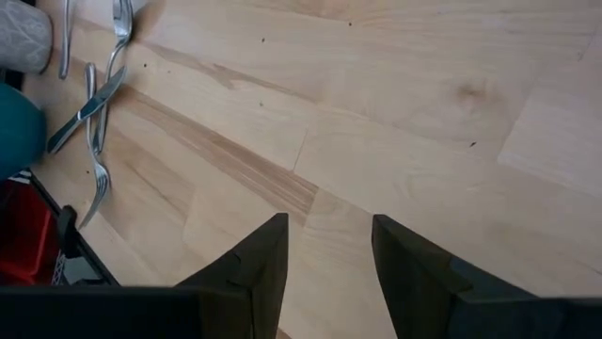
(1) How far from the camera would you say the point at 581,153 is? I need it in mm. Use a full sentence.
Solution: The point at 581,153 sits 117mm from the camera.
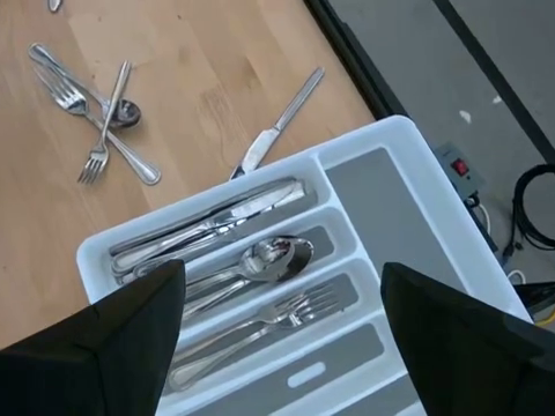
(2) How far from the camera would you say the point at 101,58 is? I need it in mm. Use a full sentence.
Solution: The point at 101,58 sits 450mm from the camera.
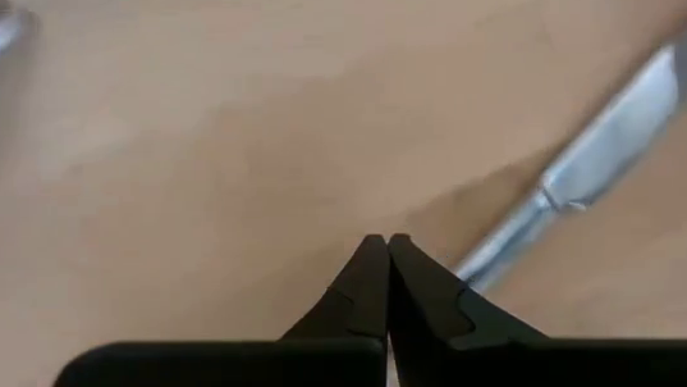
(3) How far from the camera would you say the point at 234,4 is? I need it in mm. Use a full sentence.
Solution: The point at 234,4 sits 125mm from the camera.
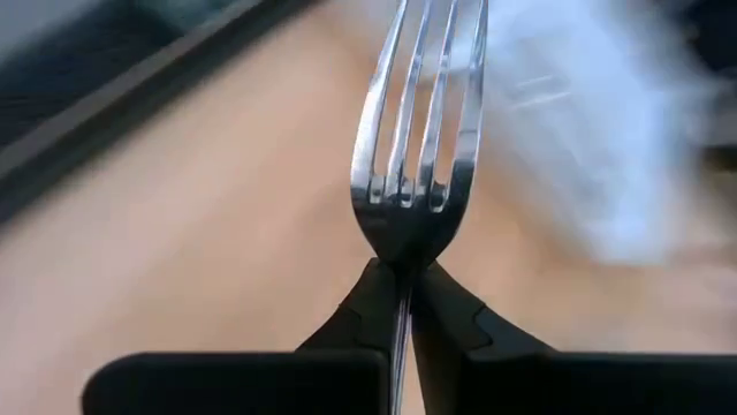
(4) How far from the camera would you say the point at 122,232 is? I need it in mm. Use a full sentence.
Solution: The point at 122,232 sits 213mm from the camera.
